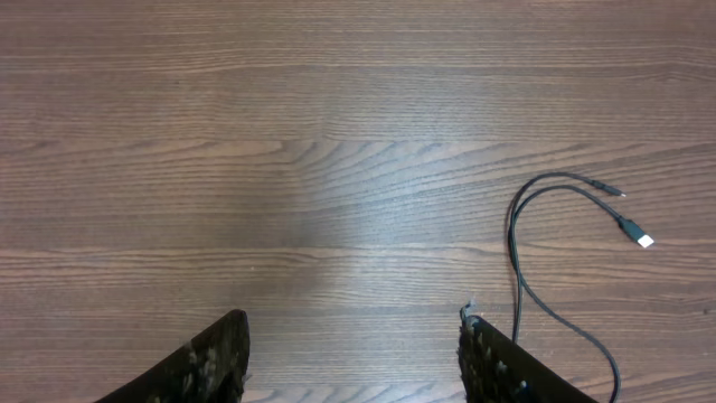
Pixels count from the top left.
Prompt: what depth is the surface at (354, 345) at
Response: 42.0 centimeters.

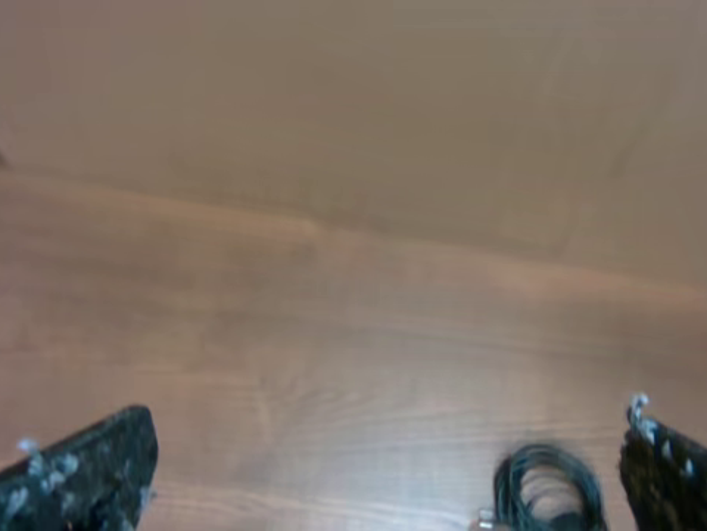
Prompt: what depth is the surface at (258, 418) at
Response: 54.2 centimeters.

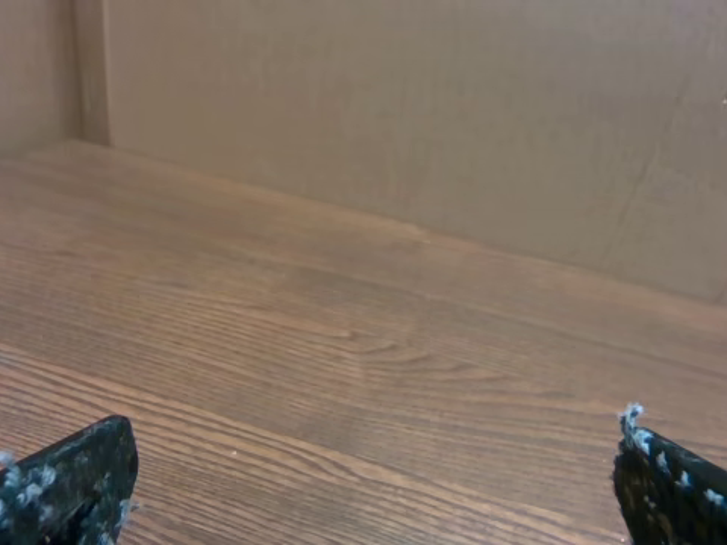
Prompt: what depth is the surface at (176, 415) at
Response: 31.0 centimeters.

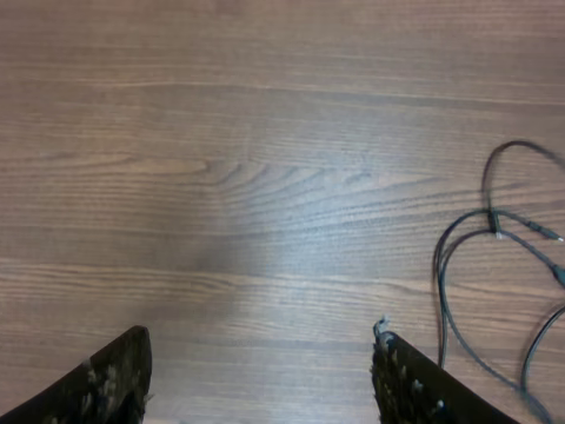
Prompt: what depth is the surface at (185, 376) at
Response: 41.1 centimeters.

